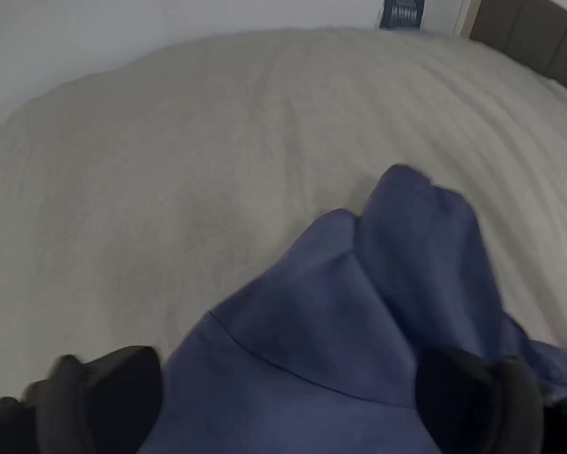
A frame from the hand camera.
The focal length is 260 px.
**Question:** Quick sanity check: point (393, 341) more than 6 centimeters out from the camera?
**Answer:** yep

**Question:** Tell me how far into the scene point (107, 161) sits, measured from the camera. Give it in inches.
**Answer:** roughly 8.9 inches

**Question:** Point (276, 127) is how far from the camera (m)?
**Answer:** roughly 0.250 meters

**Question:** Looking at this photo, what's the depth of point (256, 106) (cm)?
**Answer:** roughly 27.4 centimeters

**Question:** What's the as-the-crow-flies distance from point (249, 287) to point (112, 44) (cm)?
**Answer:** roughly 63.2 centimeters

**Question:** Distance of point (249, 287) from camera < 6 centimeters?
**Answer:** nope

